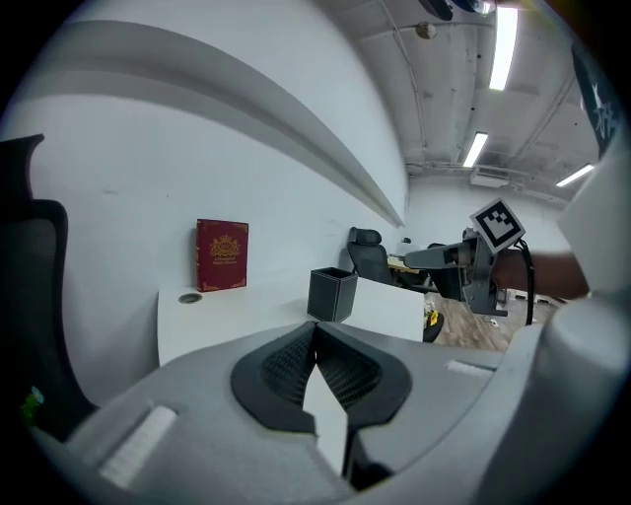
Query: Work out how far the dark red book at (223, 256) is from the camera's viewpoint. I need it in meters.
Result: 0.42 metres
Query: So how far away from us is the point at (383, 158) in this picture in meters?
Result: 1.39 metres
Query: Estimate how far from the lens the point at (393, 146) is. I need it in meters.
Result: 1.91 metres
